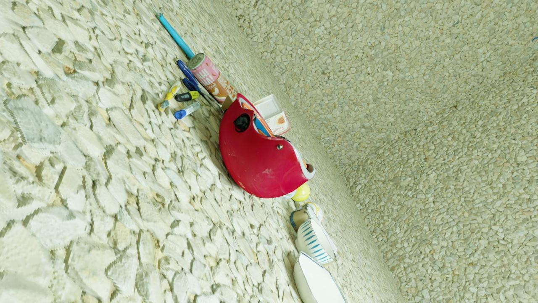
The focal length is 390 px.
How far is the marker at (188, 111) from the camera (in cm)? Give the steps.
Edge pixels: (174, 117), (200, 104)
True size parallel to the image plane ~ 5.9 cm
Size in pixels = sqrt((200 - 174)**2 + (117 - 104)**2) = 29 px
Distance = focal length * true size / size in pixels = 390 * 5.9 / 29 = 79.3 cm
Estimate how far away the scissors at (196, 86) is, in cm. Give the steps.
Edge pixels: (176, 60), (219, 111)
True size parallel to the image plane ~ 16.4 cm
Size in pixels = sqrt((219 - 176)**2 + (111 - 60)**2) = 67 px
Distance = focal length * true size / size in pixels = 390 * 16.4 / 67 = 95.5 cm
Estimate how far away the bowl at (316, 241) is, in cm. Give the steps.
Edge pixels: (298, 228), (334, 259)
True size parallel to the image plane ~ 12.0 cm
Size in pixels = sqrt((334 - 298)**2 + (259 - 228)**2) = 48 px
Distance = focal length * true size / size in pixels = 390 * 12.0 / 48 = 97.5 cm
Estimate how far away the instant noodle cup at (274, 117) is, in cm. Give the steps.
Edge pixels: (262, 98), (285, 132)
True size parallel to the image plane ~ 13.5 cm
Size in pixels = sqrt((285 - 262)**2 + (132 - 98)**2) = 41 px
Distance = focal length * true size / size in pixels = 390 * 13.5 / 41 = 128.4 cm
